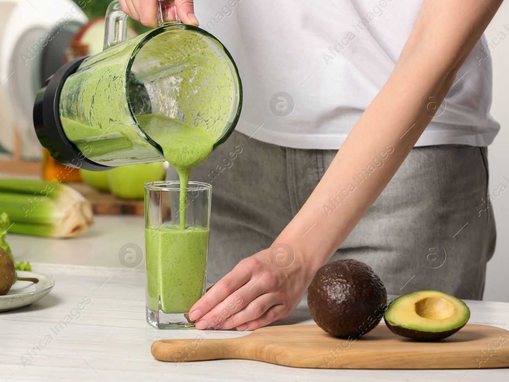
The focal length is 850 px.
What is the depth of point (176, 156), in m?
0.80
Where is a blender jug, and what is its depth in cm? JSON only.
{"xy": [137, 90], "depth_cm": 85.2}
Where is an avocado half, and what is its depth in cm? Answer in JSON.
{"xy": [427, 315], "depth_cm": 76.5}
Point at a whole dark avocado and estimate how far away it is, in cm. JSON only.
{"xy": [347, 298], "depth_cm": 74.1}
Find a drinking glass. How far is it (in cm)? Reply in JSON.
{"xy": [175, 251], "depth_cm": 80.4}
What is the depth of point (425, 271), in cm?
100.7
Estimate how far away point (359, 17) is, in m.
0.98
